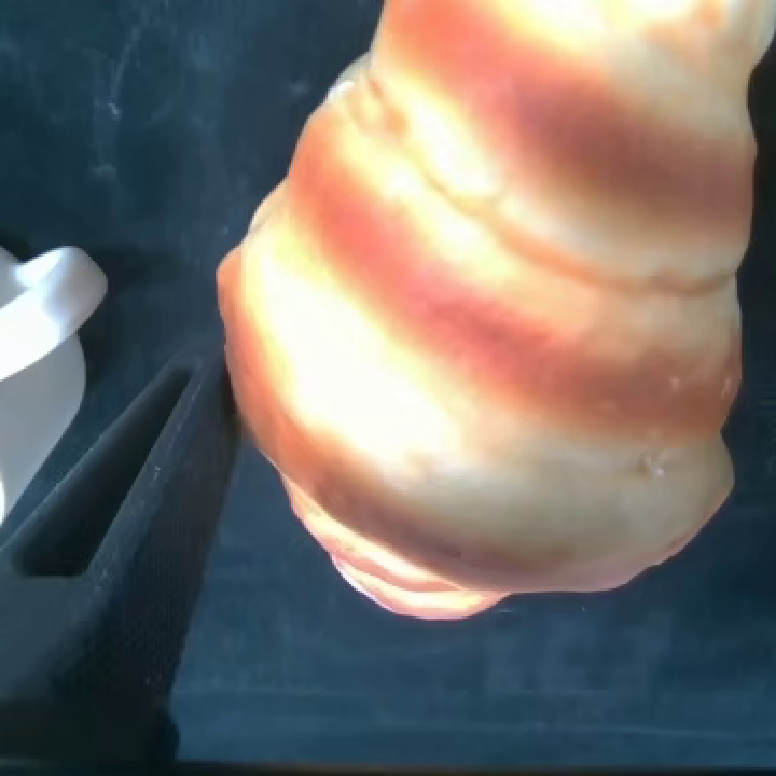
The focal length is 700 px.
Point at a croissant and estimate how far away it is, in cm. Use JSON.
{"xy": [477, 298], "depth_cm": 8.1}
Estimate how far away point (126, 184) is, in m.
0.113
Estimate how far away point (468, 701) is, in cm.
21.8
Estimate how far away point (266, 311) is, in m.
0.090
